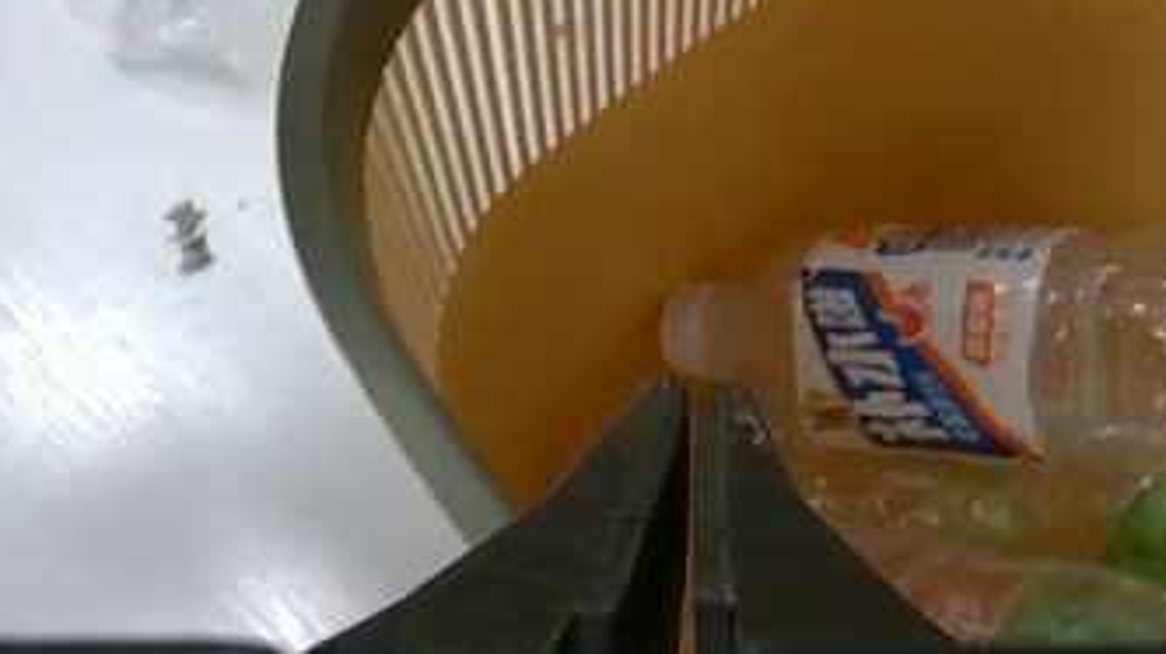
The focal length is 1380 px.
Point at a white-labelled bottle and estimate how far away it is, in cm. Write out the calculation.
Location: (1139, 351)
Opposite edges: (997, 229), (997, 459)
Size in the image = 459 - 229 = 230 px
Real size: about 6.3 cm
Distance from the camera = focal length * real size / size in the image = 1380 * 6.3 / 230 = 37.8 cm
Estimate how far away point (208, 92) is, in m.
0.54
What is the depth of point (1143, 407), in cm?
35.7
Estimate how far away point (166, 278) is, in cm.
50.5
